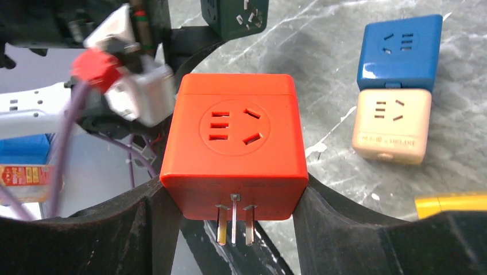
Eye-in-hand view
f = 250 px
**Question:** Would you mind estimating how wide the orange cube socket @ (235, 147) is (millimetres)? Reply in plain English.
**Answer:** Measured across, the orange cube socket @ (235, 147) comes to 57 millimetres.

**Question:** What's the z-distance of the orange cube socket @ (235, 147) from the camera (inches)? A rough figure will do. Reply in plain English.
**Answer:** The distance from the camera to the orange cube socket @ (235, 147) is 4 inches.

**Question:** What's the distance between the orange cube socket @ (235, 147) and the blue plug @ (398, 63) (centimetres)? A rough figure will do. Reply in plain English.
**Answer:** The segment joining the orange cube socket @ (235, 147) and the blue plug @ (398, 63) has a length of 18 centimetres.

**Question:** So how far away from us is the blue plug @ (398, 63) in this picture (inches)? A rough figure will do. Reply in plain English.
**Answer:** The blue plug @ (398, 63) lies at roughly 8 inches from the camera.

